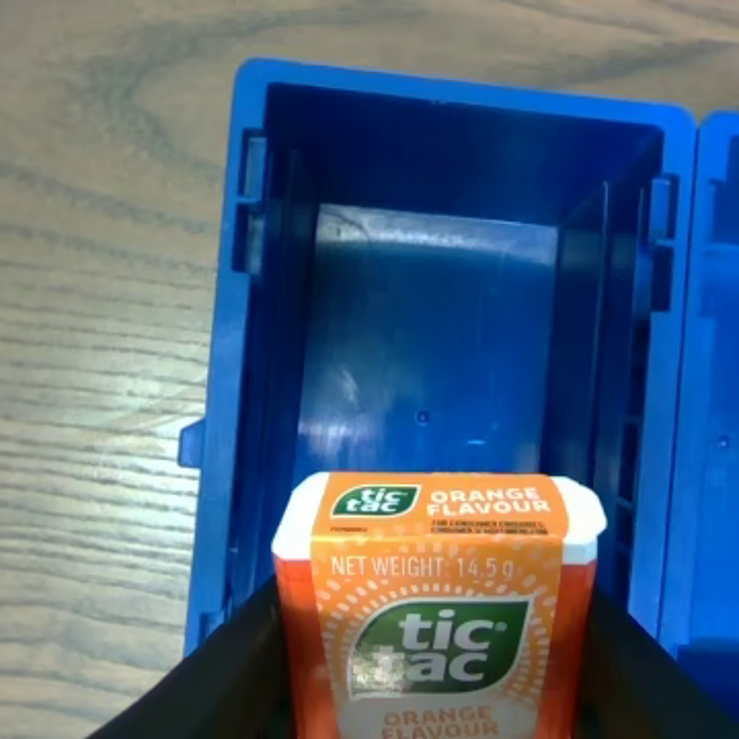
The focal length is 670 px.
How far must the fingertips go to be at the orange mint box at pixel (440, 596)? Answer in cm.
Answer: 2.4 centimetres
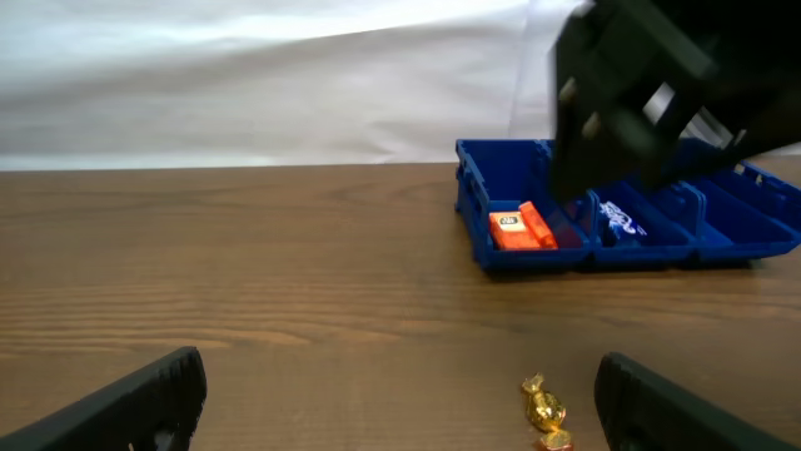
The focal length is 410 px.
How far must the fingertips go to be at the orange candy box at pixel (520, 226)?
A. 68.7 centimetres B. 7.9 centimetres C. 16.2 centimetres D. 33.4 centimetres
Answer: D. 33.4 centimetres
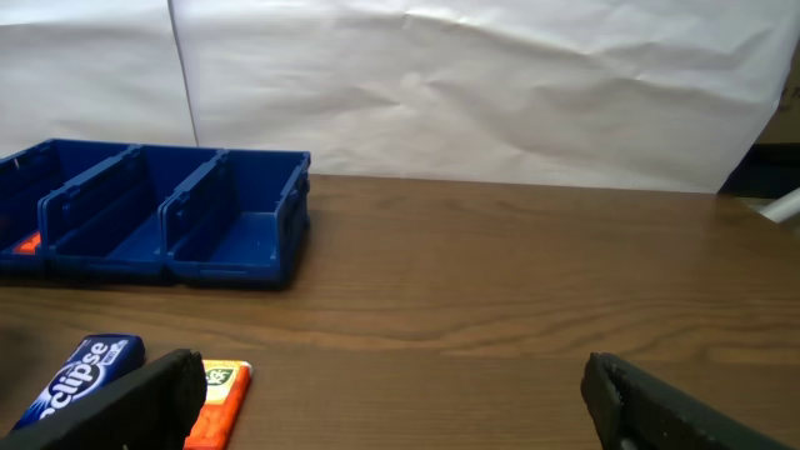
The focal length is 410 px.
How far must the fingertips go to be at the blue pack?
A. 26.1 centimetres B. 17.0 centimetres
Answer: A. 26.1 centimetres
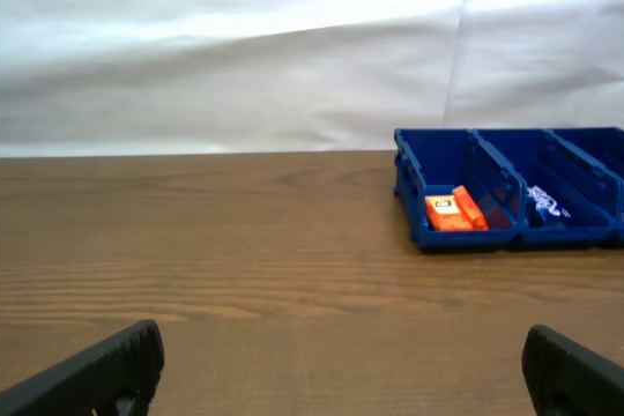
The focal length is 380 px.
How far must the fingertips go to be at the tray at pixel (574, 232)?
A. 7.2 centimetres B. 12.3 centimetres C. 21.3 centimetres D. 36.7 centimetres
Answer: D. 36.7 centimetres
